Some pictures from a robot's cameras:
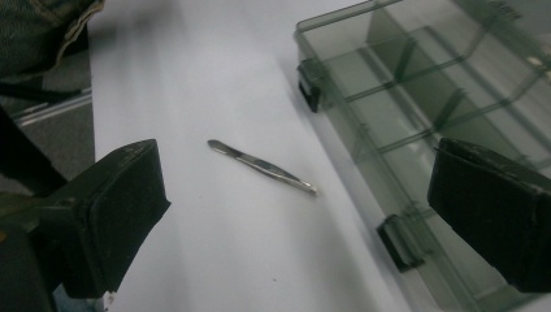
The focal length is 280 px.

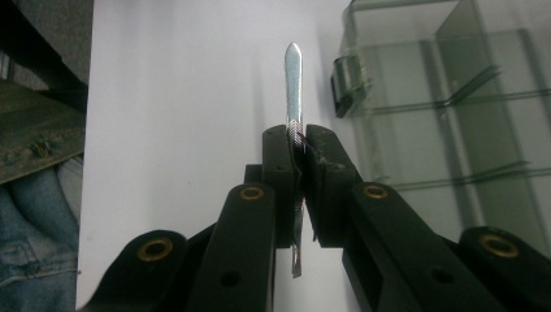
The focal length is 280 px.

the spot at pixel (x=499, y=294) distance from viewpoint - 5.1 cm
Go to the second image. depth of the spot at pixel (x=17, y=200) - 29.9 cm
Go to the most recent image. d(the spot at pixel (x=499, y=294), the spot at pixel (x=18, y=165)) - 40.4 cm
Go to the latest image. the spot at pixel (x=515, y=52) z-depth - 18.1 cm
